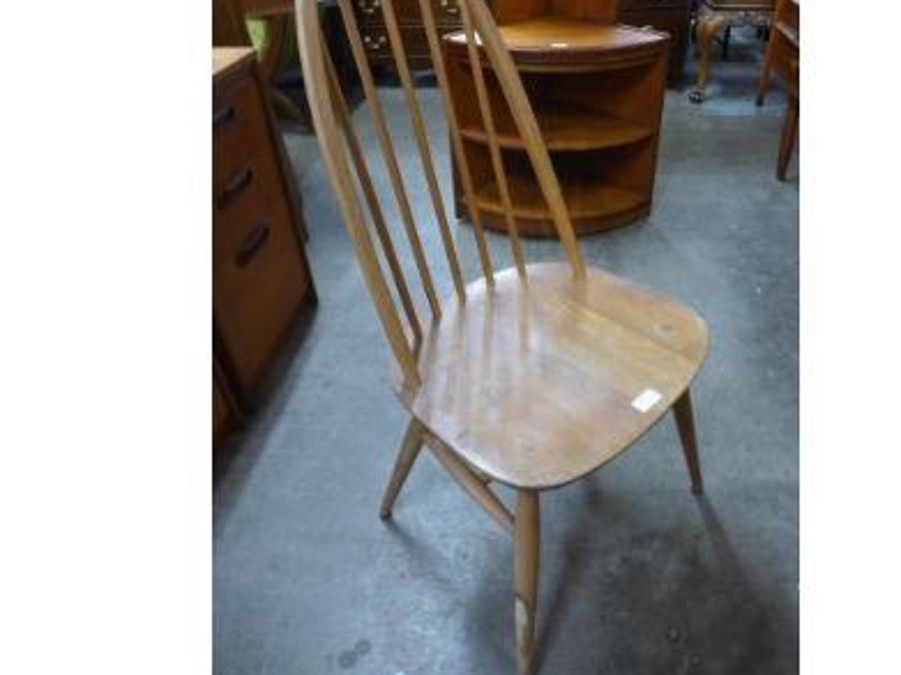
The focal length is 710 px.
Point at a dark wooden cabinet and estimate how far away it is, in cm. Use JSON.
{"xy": [250, 229], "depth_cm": 123.5}
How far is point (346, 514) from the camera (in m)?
1.105
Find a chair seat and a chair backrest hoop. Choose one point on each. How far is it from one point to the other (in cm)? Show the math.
Chair seat: at (554, 372), depth: about 82.5 cm
Chair backrest hoop: at (349, 143), depth: about 79.1 cm
Offset in the image plane: about 34.8 cm
Depth offset = 82.5 - 79.1 = 3.4 cm
Total distance = sqrt(offset in the image plane^2 + depth offset^2) = sqrt(34.8^2 + 3.4^2) = 35.0 cm
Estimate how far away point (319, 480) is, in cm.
116.2
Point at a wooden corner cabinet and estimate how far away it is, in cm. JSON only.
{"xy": [572, 123], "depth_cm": 175.1}
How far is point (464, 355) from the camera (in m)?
0.854
